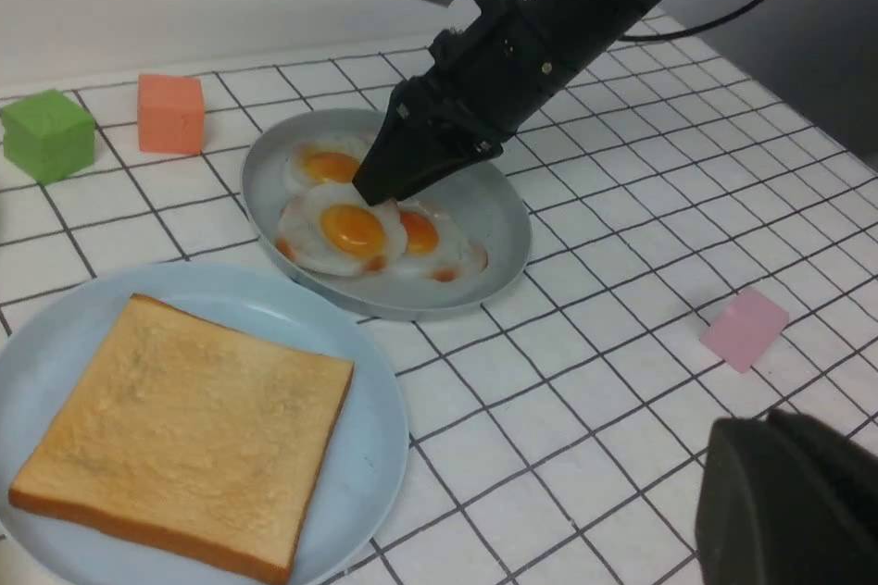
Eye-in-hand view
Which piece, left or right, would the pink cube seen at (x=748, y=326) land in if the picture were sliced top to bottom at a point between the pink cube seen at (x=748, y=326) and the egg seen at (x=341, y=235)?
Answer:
Right.
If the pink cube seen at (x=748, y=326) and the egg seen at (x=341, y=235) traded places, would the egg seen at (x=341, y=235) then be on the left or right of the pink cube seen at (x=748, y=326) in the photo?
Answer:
Right.
